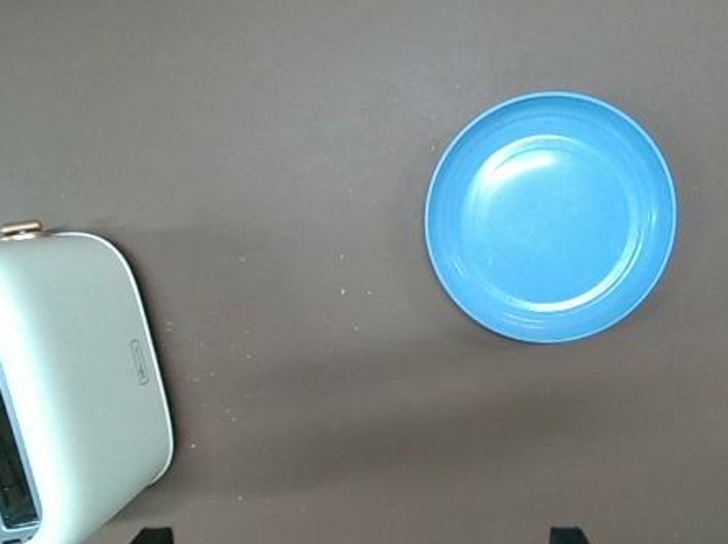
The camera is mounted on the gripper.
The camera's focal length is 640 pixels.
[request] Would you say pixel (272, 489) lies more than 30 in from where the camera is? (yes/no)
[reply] no
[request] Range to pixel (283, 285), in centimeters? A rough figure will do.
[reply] 55 cm
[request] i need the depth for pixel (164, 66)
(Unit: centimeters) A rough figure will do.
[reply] 55 cm
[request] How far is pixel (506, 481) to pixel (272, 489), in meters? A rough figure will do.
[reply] 0.21 m
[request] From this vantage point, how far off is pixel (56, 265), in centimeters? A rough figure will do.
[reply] 47 cm
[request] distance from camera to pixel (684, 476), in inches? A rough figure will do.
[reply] 21 in
